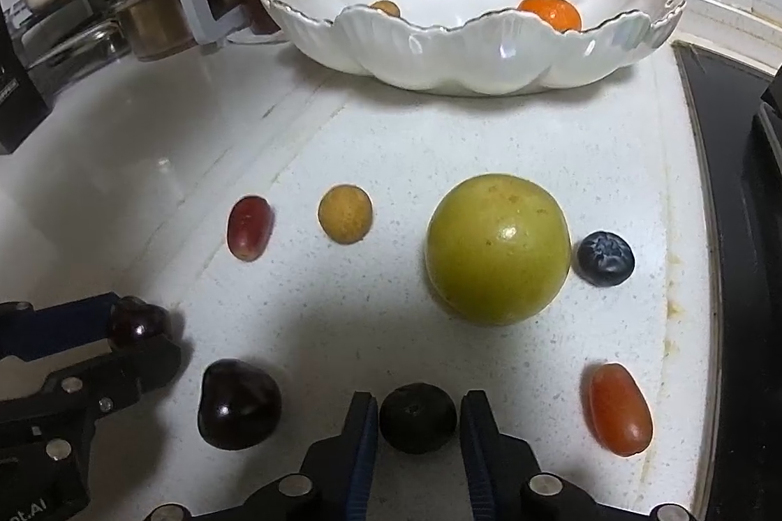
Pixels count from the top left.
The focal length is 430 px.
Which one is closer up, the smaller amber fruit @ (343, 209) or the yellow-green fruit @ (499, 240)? The yellow-green fruit.
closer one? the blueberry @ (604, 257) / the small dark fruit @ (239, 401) The small dark fruit.
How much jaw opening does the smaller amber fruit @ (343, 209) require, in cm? 2.2 cm.
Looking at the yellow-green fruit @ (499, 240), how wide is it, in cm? 4.4 cm.
